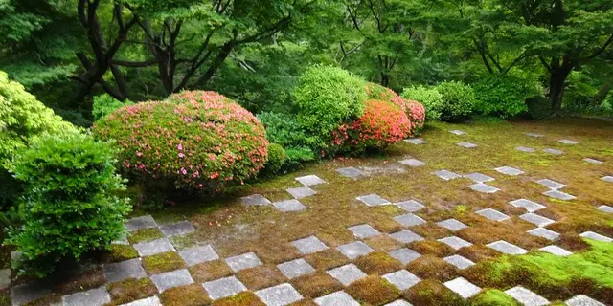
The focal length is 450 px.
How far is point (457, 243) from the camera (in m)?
4.39
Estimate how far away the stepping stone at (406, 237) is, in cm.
452.7
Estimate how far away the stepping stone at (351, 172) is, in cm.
666.0
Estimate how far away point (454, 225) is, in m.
4.82
